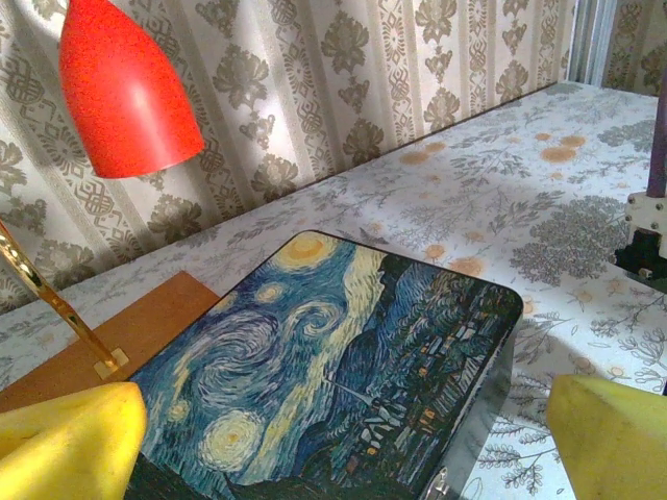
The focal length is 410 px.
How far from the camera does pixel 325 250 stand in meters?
0.304

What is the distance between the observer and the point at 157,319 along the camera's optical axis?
386 millimetres

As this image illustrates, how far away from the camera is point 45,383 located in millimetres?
348

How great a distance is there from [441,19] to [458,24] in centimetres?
3.2

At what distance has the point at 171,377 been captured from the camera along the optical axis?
23.6cm

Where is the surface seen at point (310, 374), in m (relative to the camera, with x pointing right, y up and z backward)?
(-0.015, -0.067, -0.219)

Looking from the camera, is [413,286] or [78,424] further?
[413,286]

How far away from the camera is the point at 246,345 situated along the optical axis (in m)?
0.245

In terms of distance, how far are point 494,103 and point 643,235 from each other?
0.537 m

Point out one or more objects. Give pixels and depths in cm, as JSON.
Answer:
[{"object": "box lid", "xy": [334, 366], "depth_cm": 22.0}]

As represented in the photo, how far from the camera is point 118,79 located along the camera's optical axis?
0.853ft

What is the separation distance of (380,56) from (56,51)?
374 millimetres

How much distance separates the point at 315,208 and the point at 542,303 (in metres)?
0.290

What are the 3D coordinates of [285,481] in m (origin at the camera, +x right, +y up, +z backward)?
(-0.023, -0.102, -0.178)

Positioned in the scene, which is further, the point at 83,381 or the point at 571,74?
the point at 571,74

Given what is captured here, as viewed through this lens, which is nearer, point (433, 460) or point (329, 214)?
point (433, 460)

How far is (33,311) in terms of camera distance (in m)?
0.466

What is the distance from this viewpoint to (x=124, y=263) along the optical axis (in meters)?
0.528
